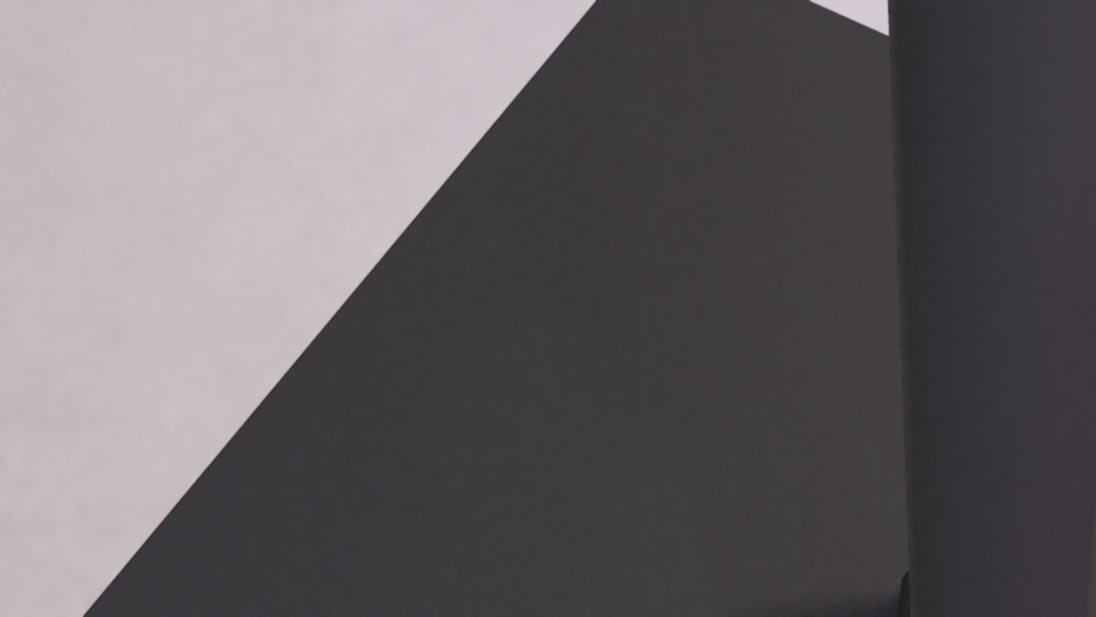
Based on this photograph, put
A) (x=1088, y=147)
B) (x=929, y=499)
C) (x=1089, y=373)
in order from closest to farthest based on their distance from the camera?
(x=1088, y=147) < (x=1089, y=373) < (x=929, y=499)

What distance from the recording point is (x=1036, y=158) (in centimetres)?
47.2

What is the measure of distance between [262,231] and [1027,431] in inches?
53.57

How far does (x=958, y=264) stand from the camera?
19.93 inches

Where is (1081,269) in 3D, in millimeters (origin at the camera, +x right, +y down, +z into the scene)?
(107, -8, 501)

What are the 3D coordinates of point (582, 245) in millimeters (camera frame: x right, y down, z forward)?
(14, -26, 1027)

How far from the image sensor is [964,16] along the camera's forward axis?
448 millimetres

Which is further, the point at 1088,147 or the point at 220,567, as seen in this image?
the point at 220,567

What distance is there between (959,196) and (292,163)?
1.443 metres

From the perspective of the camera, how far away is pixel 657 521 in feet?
3.116

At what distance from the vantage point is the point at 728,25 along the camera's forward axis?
3.601ft

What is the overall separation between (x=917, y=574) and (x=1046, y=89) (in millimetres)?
200

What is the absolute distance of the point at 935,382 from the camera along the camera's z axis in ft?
1.794

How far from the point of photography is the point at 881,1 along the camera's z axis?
78.74 inches

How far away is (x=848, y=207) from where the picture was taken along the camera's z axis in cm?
103.8

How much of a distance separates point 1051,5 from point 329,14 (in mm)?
1585

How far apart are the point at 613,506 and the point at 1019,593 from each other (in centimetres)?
36.5

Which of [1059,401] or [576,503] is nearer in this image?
[1059,401]

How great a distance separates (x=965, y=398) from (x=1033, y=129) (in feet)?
0.304

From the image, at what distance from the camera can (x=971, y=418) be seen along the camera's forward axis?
21.53 inches

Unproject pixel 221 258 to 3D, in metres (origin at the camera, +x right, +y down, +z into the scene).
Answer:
(-0.241, -0.037, 1.850)

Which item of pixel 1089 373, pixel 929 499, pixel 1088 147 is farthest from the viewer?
pixel 929 499
